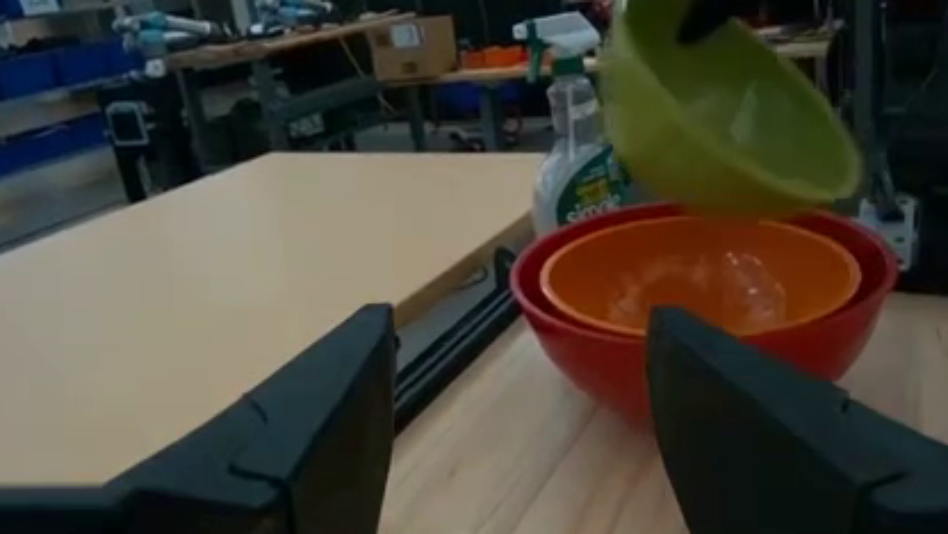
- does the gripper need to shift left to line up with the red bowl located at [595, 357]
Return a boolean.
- false
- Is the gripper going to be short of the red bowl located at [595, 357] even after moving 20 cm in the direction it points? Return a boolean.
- true
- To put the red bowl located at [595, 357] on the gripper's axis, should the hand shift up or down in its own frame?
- down
